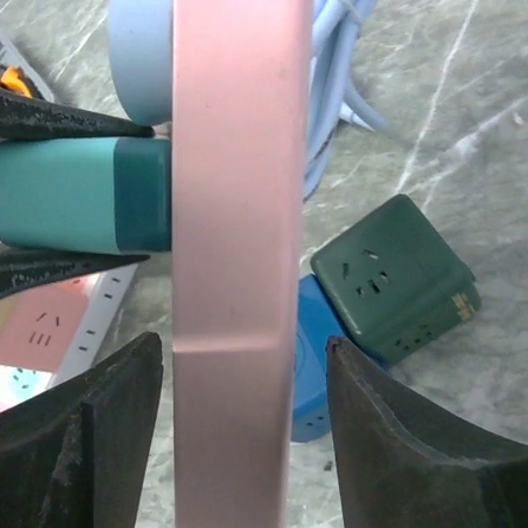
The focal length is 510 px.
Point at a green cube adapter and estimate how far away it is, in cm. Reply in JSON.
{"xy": [396, 278], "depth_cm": 22.9}
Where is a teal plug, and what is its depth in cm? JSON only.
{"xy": [71, 195], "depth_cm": 11.7}
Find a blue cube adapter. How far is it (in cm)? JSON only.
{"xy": [307, 366], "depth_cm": 23.4}
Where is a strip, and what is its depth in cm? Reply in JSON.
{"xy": [242, 236], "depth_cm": 11.4}
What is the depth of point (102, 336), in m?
0.380
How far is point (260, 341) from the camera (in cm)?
11.8
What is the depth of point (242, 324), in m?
0.118
